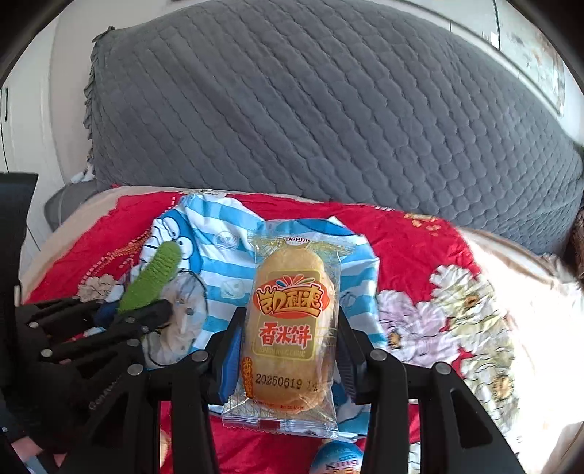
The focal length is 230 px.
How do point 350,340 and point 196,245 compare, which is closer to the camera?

Point 350,340.

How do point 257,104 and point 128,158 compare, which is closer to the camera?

Point 257,104.

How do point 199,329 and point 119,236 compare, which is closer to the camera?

Point 199,329.

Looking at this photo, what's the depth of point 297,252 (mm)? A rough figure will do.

I'd say 111 millimetres.

